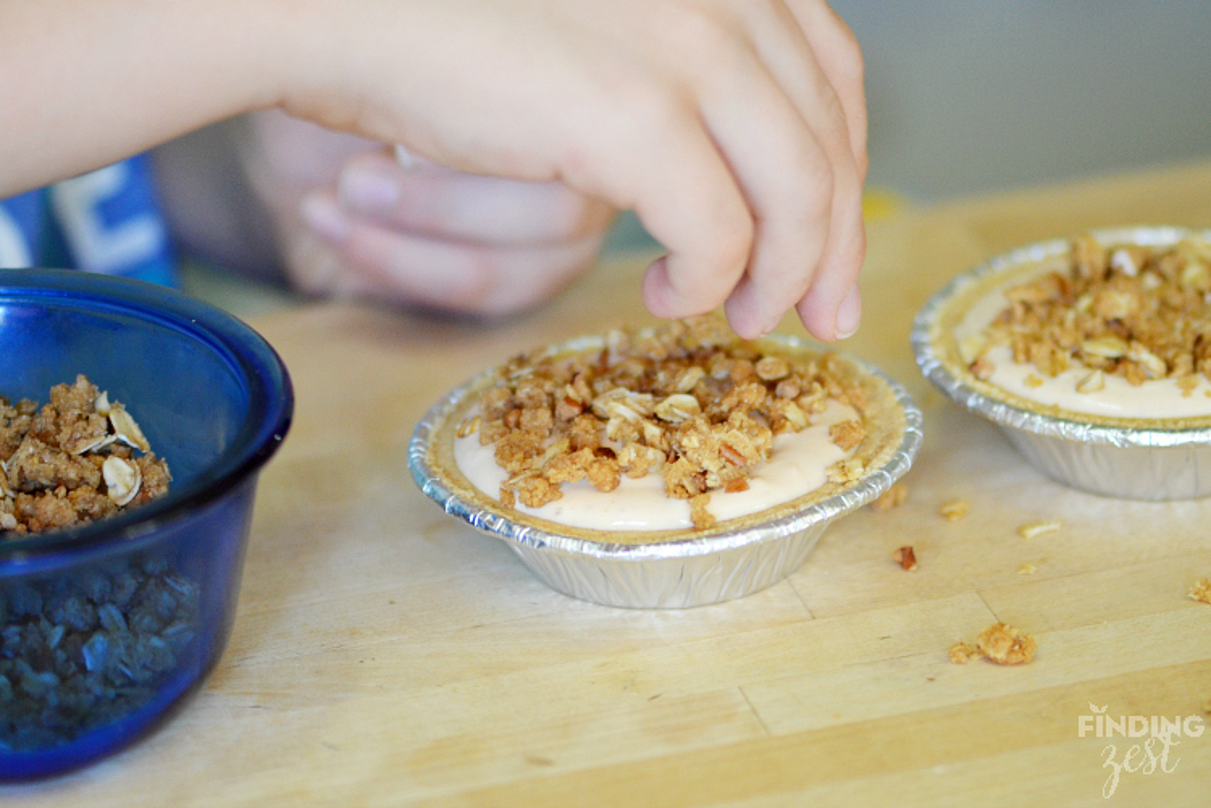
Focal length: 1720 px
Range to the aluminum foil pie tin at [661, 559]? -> 300 mm.
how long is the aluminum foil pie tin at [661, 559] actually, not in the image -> I make the aluminum foil pie tin at [661, 559] about 87 mm.
